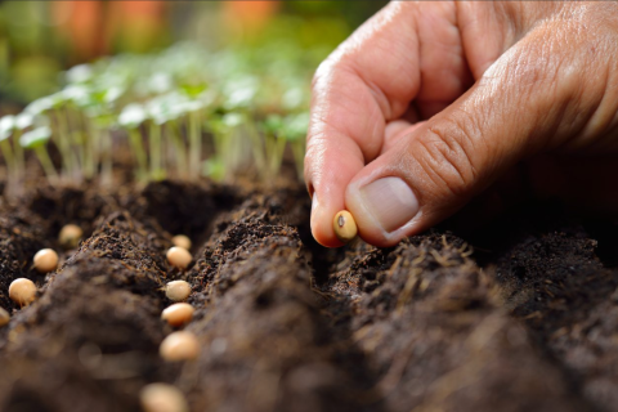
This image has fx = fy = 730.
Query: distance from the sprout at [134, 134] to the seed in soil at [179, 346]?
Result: 15.9 centimetres.
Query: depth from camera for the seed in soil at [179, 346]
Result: 16.8 centimetres.
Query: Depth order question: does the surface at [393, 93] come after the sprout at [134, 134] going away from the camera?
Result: No.
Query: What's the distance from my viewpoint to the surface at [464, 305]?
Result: 16.5 centimetres.
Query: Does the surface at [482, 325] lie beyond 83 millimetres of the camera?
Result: Yes.
